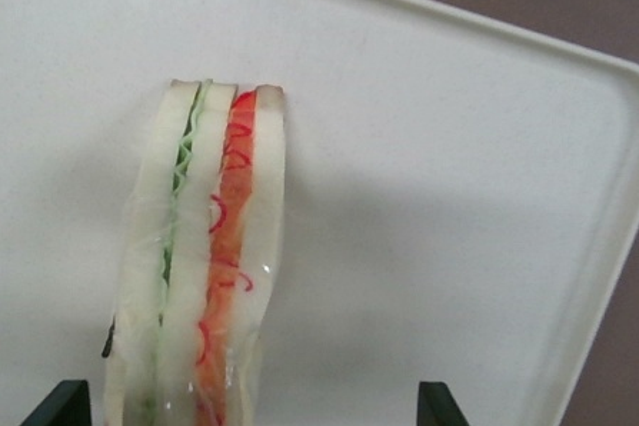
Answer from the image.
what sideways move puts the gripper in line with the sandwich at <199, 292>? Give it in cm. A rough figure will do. Relative to the jaws, the side-to-side position of the sandwich at <199, 292> is 2 cm to the left.
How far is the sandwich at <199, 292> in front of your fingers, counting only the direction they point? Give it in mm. Along where the gripper points, the separation between its tips and the sandwich at <199, 292> is 16 mm.
